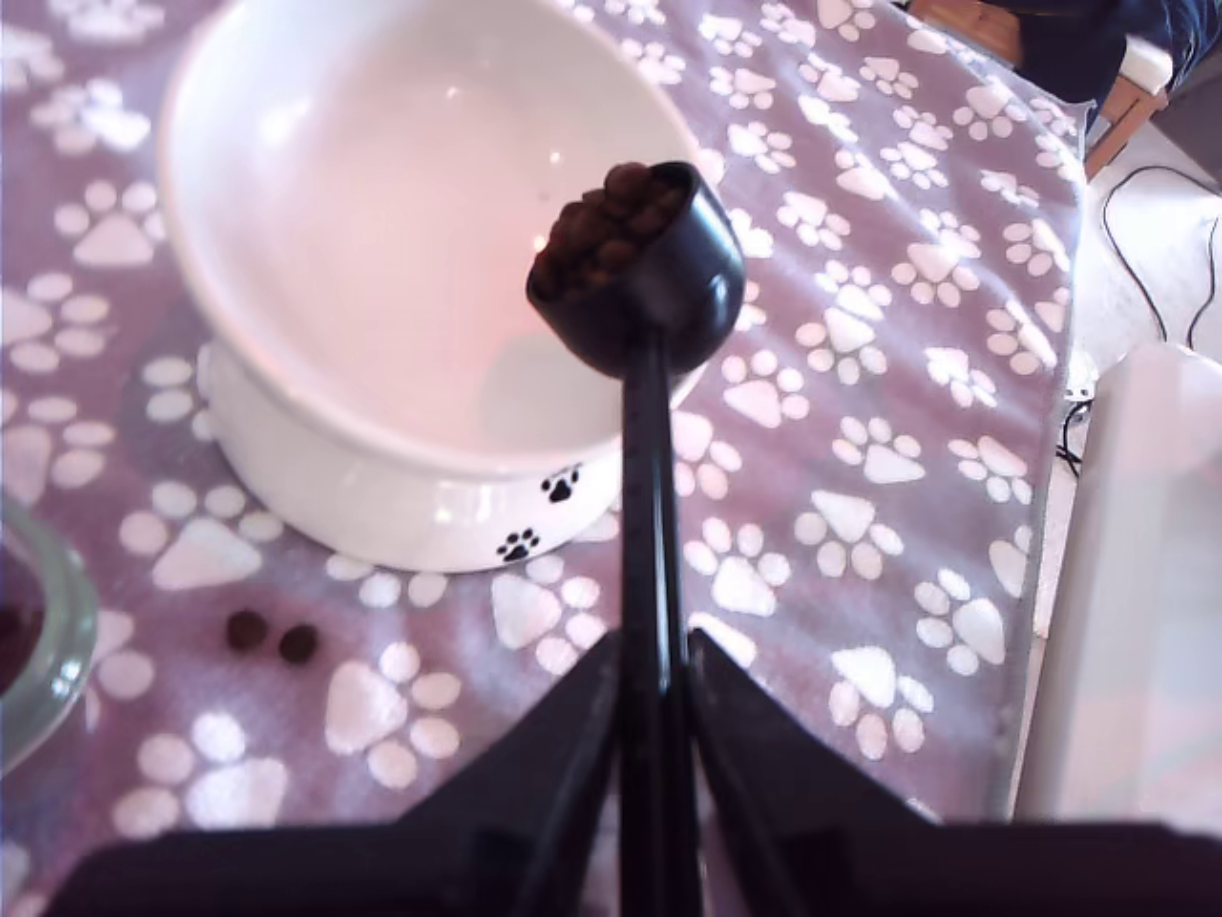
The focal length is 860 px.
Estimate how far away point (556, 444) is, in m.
0.19
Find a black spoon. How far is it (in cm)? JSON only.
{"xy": [646, 325], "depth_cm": 17.3}
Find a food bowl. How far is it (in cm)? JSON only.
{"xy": [375, 157], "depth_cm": 22.0}
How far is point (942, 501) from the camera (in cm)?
29.1
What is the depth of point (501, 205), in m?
0.24
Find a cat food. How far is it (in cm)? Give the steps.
Position in the image: (600, 234)
Edges: (538, 294), (655, 176)
Size in the image = sqrt((655 - 538)^2 + (294 - 176)^2) = 166 px
Actual size: about 3.6 cm
Distance from the camera = focal length * actual size / size in the image = 860 * 3.6 / 166 = 18.7 cm
